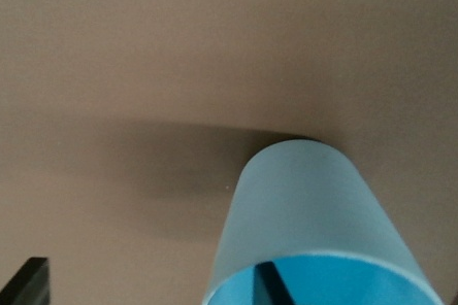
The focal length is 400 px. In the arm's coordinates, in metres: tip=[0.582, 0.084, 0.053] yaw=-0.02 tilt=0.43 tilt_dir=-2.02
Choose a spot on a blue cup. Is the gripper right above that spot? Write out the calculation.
Blue cup: pixel (307, 199)
Spot straight below the gripper: (176, 198)
Error right in the picture ~ 0.056 m
Error up in the picture ~ 0.047 m
Picture right, in the arm's axes = (cos(yaw), sin(yaw)) = (cos(-0.02), sin(-0.02)) = (1.000, -0.020)
Picture up, in the arm's axes = (-sin(yaw), cos(yaw)) = (0.020, 1.000)
Move = error right * picture right + error up * picture up = 0.056 * (1.000, -0.020) + 0.047 * (0.020, 1.000) = (0.057, 0.046) m
New position = tip + move = (0.582, 0.084) + (0.057, 0.046) = (0.639, 0.130) m
Length of the move = sqrt(0.057**2 + 0.046**2) = 0.073 m
Lined up (within 0.02 m)? 0.073 >= 0.02, so no
